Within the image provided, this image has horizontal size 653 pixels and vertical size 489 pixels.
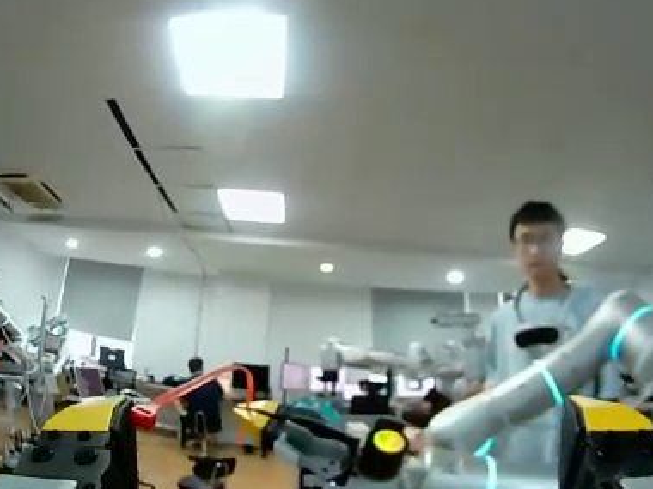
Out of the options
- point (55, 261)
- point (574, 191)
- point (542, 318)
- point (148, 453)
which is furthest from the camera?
point (55, 261)

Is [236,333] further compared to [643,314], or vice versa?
[236,333]

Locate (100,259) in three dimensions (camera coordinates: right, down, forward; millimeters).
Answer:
(-3826, 248, 5307)

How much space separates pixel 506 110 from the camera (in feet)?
6.397

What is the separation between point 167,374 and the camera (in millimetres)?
4692

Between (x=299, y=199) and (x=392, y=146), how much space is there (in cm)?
112.7

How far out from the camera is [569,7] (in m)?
1.140

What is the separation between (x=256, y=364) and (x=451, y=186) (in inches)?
137.54

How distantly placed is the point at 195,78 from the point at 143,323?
433.0 cm

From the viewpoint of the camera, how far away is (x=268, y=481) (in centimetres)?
300.9

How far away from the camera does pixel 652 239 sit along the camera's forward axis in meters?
3.523

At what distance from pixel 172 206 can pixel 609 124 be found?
390.2 cm

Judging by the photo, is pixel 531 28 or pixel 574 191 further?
pixel 574 191

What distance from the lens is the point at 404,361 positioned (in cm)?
203.5

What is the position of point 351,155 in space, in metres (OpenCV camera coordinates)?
(0.176, -0.650, 2.593)

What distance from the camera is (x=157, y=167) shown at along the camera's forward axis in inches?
109.77

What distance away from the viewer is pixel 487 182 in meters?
2.798
